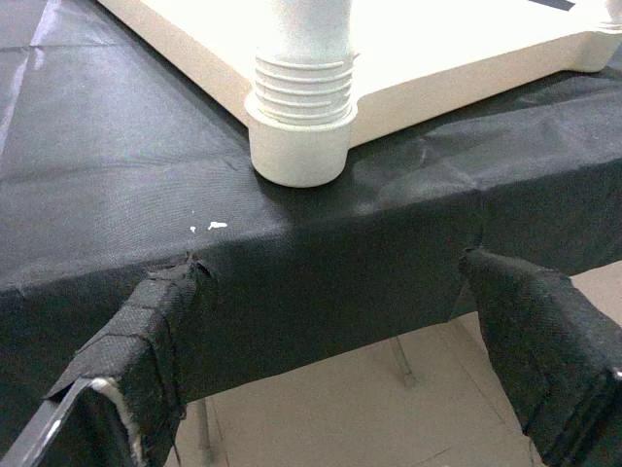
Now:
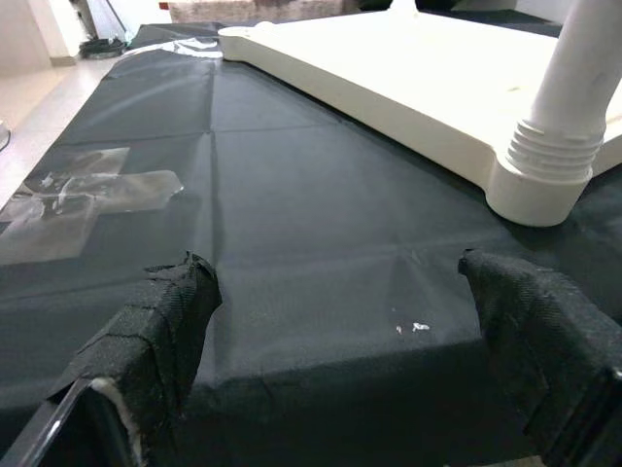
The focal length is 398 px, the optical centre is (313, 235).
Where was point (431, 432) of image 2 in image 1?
[244, 332]
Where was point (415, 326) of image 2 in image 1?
[212, 224]
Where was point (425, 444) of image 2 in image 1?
[240, 345]
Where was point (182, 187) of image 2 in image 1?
out of view
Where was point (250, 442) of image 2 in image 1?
[27, 363]
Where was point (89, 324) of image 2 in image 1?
out of view
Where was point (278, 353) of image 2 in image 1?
[50, 264]
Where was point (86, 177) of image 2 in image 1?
out of view
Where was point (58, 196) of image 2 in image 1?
out of view
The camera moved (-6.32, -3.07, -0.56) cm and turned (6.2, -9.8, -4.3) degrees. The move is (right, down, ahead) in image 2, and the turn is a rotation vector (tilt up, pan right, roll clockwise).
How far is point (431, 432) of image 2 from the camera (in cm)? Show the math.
Same point in image 1: (244, 332)
Lens distortion: small
Corrected for the turn = (244, 332) rotated by (-6.2, 9.8, 4.3) degrees = (303, 374)
Shift in x = 303 - 431 = -128 px
Pixels from centre = 303 - 313 = -10 px
Depth = (focal length × move right - pixels from centre × move ahead) / shift = (398 × (-6.32) - (-10) × (-0.56)) / (-128) = (-2515.36 - 5.6) / (-128) = -2520.96 / (-128) = 19.7 cm
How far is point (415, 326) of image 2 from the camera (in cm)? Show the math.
Same point in image 1: (212, 224)
Lens distortion: small
Corrected for the turn = (212, 224) rotated by (-6.2, 9.8, 4.3) degrees = (281, 262)
Shift in x = 281 - 415 = -134 px
Pixels from centre = 281 - 313 = -32 px
Depth = (focal length × move right - pixels from centre × move ahead) / shift = (398 × (-6.32) - (-32) × (-0.56)) / (-134) = (-2515.36 - 17.92) / (-134) = -2533.28 / (-134) = 18.9 cm
